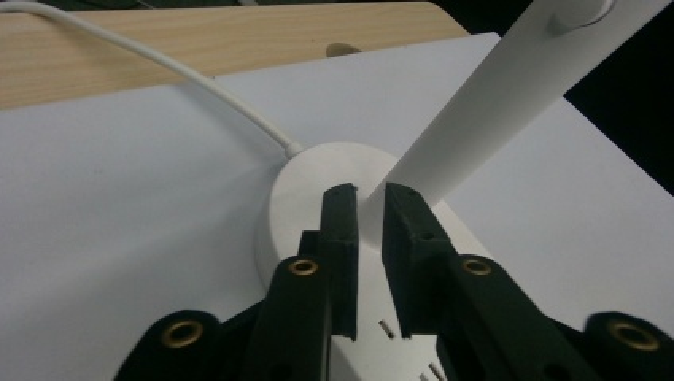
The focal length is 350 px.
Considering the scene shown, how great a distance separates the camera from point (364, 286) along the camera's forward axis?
0.140 metres

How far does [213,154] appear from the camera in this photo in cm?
18.3

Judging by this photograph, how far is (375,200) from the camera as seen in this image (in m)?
0.133

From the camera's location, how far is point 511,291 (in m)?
0.063

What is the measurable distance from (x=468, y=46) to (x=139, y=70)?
33.6 cm

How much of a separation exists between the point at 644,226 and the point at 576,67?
34.2 cm

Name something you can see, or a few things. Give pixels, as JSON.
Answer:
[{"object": "white power cord", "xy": [164, 61]}]

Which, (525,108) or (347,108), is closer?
(525,108)

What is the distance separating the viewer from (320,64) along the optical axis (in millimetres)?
267

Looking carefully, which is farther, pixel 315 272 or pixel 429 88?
pixel 429 88

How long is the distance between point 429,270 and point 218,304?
0.335 feet

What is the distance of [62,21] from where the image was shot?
21.5cm

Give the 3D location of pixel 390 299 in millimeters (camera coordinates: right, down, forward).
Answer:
(22, 45, 142)

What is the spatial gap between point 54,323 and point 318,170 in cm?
11.6

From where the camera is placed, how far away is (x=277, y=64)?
284 mm

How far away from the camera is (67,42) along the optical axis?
0.697 feet

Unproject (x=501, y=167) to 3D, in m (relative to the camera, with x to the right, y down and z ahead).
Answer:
(0.136, -0.019, 0.284)

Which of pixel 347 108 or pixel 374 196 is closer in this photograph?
pixel 374 196
